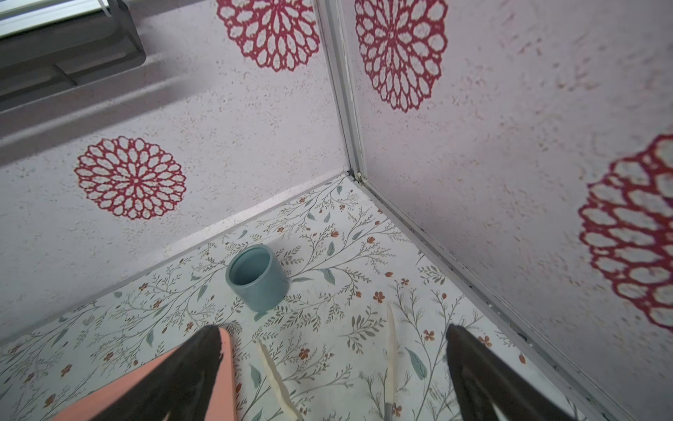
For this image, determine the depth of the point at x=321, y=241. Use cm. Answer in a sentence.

That's 46.1 cm.

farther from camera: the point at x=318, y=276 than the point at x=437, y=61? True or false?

true

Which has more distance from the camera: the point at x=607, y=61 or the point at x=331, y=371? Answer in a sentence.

The point at x=331, y=371 is further away.

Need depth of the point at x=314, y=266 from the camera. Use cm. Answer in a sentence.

It's 42.2 cm away.

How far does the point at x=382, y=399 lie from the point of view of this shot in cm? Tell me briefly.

26.5 cm.

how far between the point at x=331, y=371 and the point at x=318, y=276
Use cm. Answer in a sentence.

They're about 13.6 cm apart.

